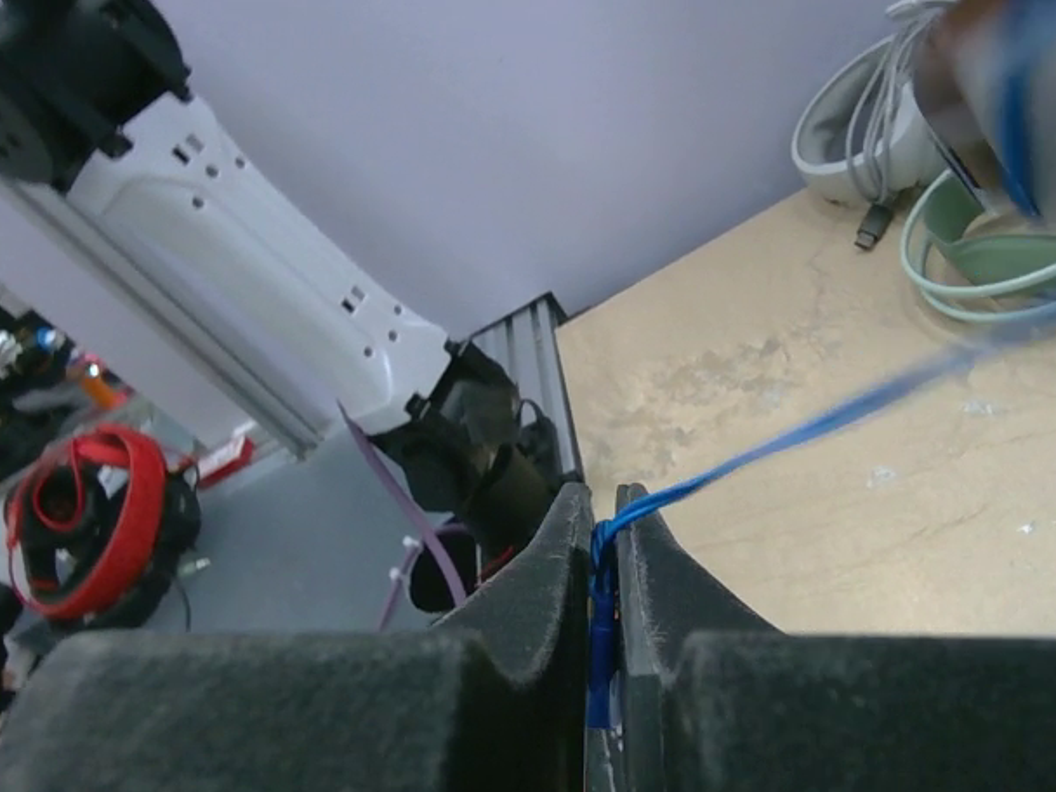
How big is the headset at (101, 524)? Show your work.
True size ≈ 18.5 cm
Endpoints: (41, 613), (157, 444)
Apparent size = sqrt((157 - 41)^2 + (613 - 444)^2) = 205 px
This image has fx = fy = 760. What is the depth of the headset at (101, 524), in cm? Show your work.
Distance from the camera = focal length * true size / apparent size = 760 * 18.5 / 205 = 68.6 cm
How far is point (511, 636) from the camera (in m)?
0.076
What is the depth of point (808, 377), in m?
0.522
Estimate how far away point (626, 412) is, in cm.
59.4
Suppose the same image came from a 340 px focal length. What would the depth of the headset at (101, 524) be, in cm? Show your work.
Distance from the camera = focal length * true size / apparent size = 340 * 18.5 / 205 = 30.7 cm
